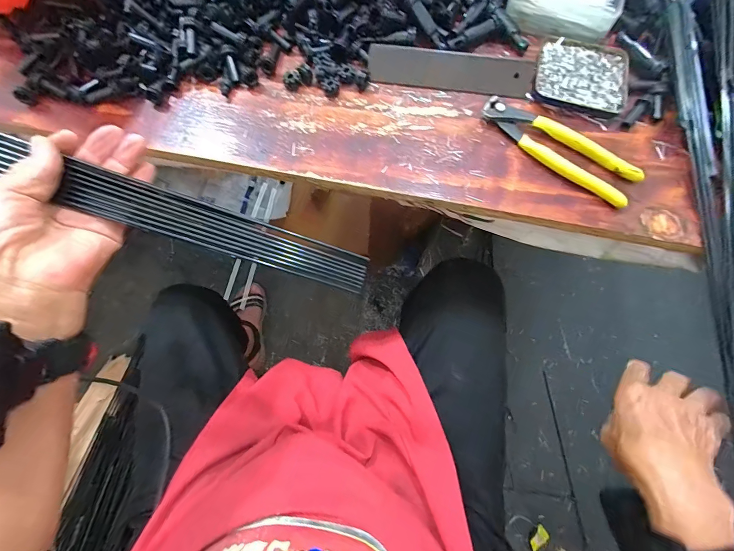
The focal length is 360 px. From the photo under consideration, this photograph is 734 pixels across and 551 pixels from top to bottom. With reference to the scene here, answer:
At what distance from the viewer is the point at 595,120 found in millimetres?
387

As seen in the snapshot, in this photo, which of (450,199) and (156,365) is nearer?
(450,199)

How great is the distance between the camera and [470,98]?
401mm

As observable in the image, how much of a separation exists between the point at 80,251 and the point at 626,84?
1.749 ft

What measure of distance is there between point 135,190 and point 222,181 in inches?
38.60

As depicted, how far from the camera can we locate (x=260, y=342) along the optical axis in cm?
97.8

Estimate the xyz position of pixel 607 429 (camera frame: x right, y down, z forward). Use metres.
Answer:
(0.224, 0.144, 0.334)

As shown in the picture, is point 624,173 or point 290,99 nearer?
point 624,173

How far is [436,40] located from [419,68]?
0.108ft

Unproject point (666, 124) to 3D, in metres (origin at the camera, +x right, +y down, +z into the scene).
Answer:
(0.320, -0.161, 0.383)

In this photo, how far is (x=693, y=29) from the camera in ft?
1.26

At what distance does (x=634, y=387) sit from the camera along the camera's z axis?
1.086ft

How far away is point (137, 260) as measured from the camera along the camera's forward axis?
107.0 centimetres

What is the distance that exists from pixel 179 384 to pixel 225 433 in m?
0.10

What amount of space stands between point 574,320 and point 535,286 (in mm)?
142

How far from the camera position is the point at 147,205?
280 mm

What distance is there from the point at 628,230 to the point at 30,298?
471 millimetres

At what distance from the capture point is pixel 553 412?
94.4cm

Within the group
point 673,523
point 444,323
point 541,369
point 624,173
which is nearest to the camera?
point 673,523

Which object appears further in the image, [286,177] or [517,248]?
[517,248]

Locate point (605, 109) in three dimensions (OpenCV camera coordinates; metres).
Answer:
(0.257, -0.178, 0.385)

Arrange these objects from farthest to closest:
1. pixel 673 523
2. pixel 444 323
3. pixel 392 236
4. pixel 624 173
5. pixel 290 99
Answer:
1. pixel 392 236
2. pixel 444 323
3. pixel 290 99
4. pixel 624 173
5. pixel 673 523

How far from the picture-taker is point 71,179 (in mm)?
261
